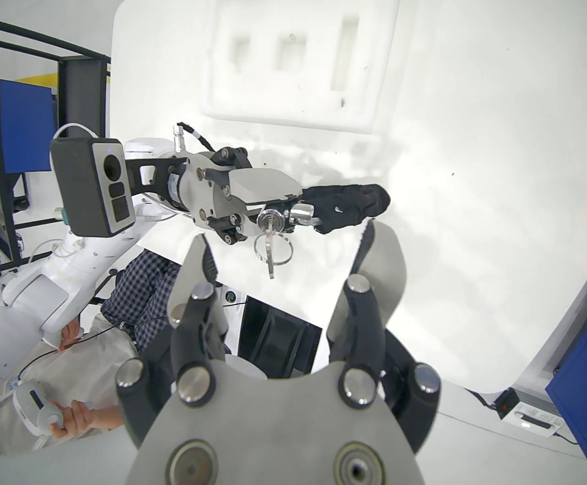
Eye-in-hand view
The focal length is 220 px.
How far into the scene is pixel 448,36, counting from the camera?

~26.4 centimeters.

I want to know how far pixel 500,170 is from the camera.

~28.1 centimeters.

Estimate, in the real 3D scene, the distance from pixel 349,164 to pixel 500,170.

~21.1 centimeters.

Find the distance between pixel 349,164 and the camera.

~35.8 centimeters.

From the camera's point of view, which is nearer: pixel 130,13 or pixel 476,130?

Pixel 476,130.

